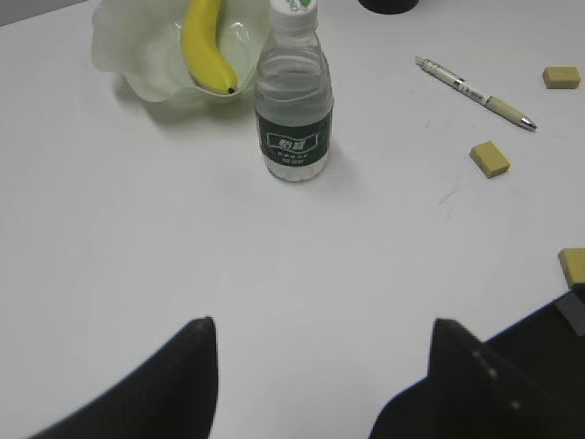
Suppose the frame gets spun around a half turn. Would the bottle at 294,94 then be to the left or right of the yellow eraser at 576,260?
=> right
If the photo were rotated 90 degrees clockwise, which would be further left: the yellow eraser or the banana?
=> the yellow eraser
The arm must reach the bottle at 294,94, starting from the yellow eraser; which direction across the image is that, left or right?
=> left
